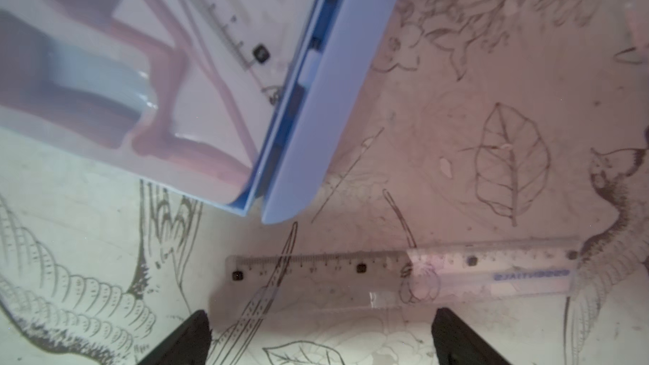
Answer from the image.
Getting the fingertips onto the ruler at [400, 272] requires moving 1.3 inches right, 0.4 inches up and 0.7 inches forward.
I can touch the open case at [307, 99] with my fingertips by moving 0.2 inches left, 3.1 inches up and 0.2 inches forward.
